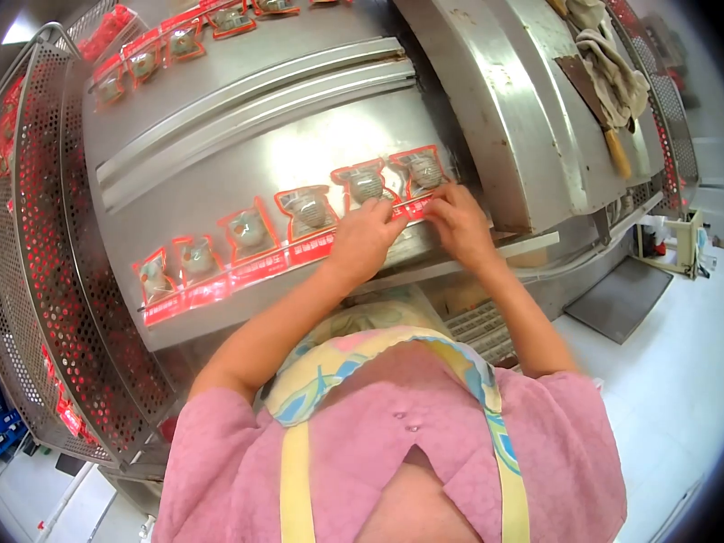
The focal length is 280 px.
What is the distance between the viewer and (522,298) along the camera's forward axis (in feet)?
1.05

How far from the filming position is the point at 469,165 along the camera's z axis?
0.44 meters

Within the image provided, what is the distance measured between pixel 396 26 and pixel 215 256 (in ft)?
1.75

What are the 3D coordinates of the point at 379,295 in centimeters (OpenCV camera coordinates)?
(3.5, 4.8, 55.4)

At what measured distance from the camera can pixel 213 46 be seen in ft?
1.11

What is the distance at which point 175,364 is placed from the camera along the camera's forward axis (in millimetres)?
657

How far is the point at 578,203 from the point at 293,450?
1.475 feet

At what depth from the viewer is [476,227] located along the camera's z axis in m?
0.34

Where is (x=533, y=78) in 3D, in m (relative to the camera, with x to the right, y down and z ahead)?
(0.246, -0.262, 0.262)

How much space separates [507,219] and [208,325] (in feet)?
1.75

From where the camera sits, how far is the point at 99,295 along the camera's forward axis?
1.437 ft

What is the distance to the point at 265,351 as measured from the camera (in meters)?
0.28

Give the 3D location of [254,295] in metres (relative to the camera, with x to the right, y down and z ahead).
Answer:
(-0.191, 0.045, 0.471)

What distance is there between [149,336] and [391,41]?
70.8 centimetres

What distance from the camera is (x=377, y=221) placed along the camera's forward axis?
34.1 centimetres

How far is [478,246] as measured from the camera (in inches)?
13.53

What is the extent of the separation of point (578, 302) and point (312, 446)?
205.1 centimetres
